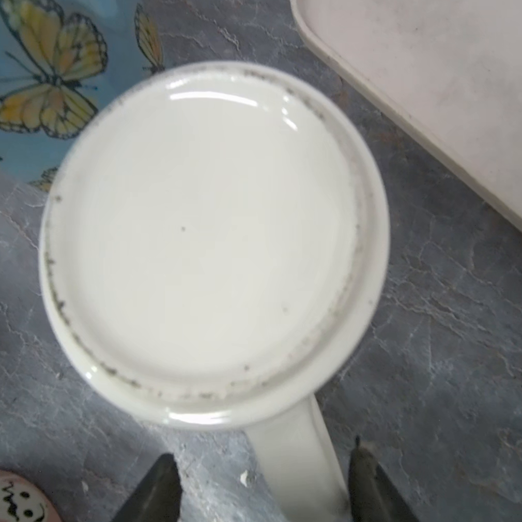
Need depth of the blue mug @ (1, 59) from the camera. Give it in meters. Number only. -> 0.087
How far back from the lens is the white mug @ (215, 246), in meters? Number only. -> 0.076
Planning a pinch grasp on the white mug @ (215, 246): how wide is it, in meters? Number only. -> 0.074
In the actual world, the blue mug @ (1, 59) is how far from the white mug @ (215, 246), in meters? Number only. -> 0.071
